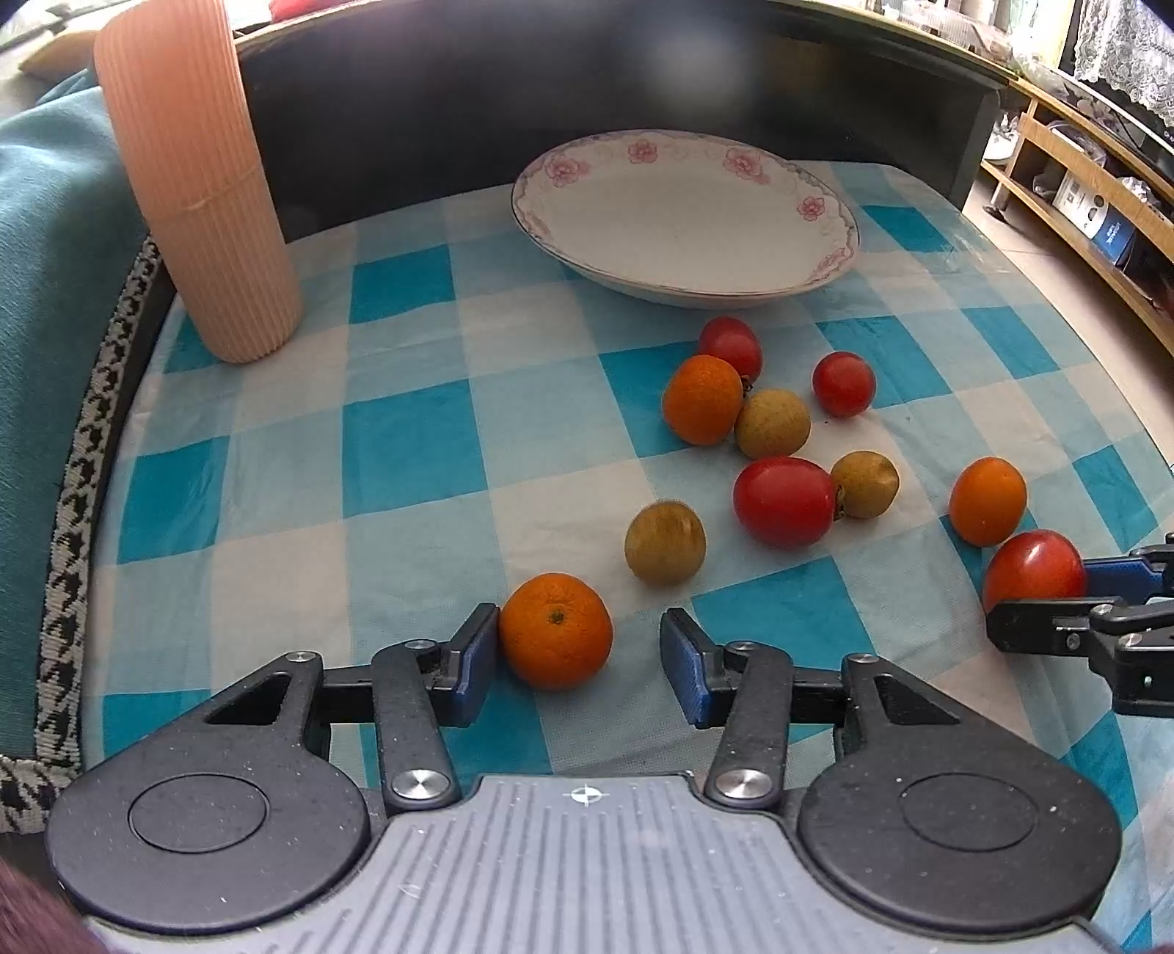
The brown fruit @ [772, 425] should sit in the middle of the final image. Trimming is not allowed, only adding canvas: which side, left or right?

right

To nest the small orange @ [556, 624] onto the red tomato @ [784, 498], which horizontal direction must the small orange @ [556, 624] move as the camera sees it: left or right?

right

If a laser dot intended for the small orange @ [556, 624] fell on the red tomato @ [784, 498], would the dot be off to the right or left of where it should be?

right

